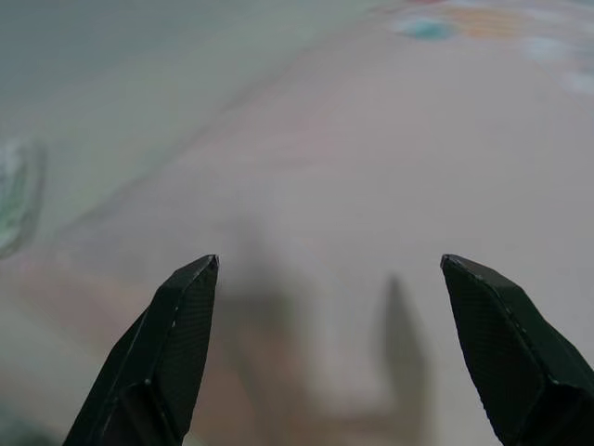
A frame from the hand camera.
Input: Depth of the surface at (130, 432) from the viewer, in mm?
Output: 64 mm
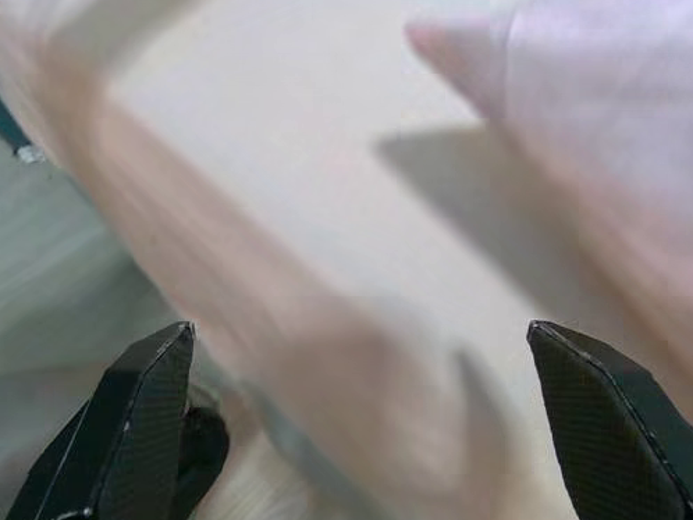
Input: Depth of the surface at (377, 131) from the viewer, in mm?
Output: 238 mm
